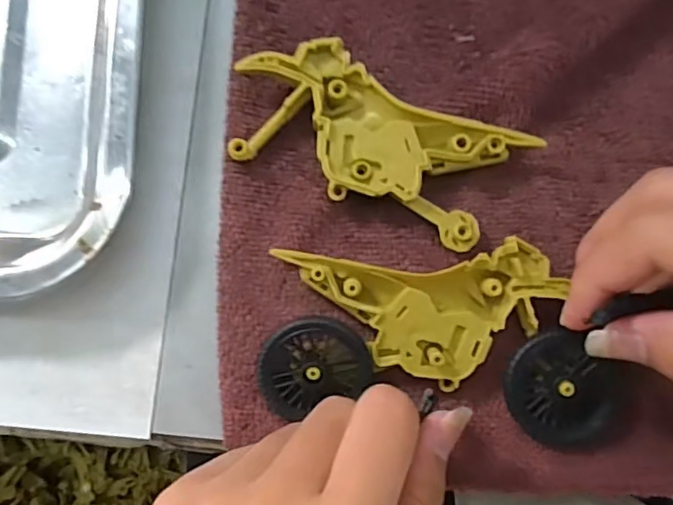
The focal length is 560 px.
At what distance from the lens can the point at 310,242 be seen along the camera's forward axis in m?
0.201

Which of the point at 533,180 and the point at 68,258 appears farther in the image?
the point at 533,180

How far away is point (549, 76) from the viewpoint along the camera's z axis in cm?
20.3

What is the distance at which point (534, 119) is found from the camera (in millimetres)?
206

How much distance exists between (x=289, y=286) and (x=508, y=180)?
3.54 inches

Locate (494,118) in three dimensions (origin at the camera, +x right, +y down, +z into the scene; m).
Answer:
(0.057, -0.049, 0.204)

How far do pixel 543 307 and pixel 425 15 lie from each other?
4.64 inches

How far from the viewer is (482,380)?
19.9cm

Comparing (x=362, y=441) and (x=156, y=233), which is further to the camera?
(x=156, y=233)

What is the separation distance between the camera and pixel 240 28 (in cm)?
20.8

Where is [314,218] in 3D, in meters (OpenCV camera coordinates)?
(-0.008, -0.012, 0.200)

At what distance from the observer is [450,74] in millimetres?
212

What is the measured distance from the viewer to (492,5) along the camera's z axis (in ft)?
0.712

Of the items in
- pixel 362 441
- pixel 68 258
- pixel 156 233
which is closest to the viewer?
pixel 362 441

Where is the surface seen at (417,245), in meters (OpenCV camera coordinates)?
(0.030, -0.003, 0.203)

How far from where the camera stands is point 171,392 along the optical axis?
0.659 feet

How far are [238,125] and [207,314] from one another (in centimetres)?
7.0

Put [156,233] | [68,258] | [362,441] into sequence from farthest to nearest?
1. [156,233]
2. [68,258]
3. [362,441]

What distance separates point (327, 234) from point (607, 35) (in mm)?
126

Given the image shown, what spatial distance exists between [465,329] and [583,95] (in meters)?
0.101

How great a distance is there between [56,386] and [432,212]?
0.148 meters

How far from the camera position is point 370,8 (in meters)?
0.214
